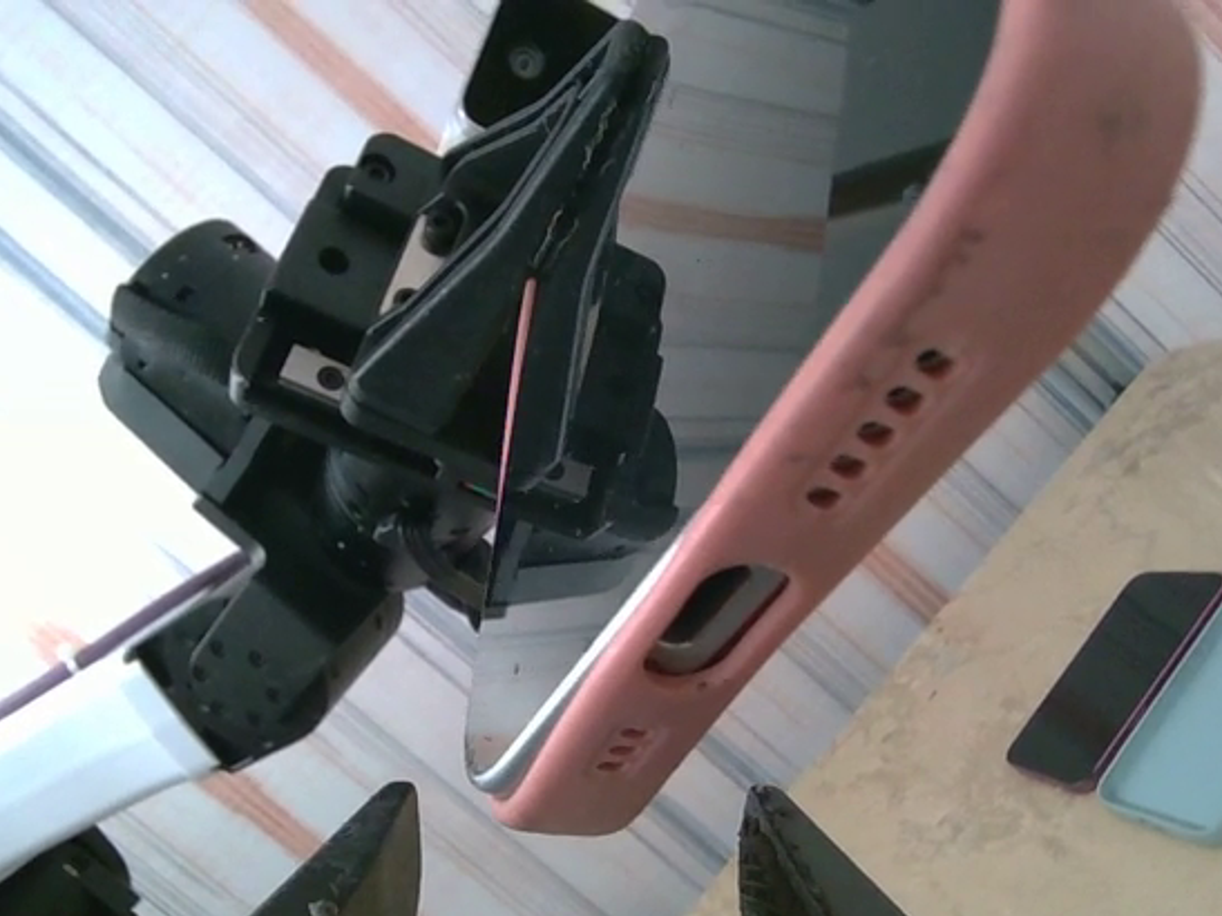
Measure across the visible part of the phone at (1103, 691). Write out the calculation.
Physical span ~ 14.7 cm
Opposite edges: (1044, 778), (1186, 572)
Span in the image = sqrt((1186 - 1044)**2 + (778 - 572)**2) = 250 px
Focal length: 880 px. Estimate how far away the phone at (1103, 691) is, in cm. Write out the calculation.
Depth = focal length * physical span / span in the image = 880 * 14.7 / 250 = 51.7 cm
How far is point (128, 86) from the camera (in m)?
0.73
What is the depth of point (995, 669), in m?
0.61
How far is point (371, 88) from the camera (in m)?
0.74
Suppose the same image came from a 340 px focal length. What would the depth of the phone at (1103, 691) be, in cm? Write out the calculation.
Depth = focal length * physical span / span in the image = 340 * 14.7 / 250 = 20.0 cm
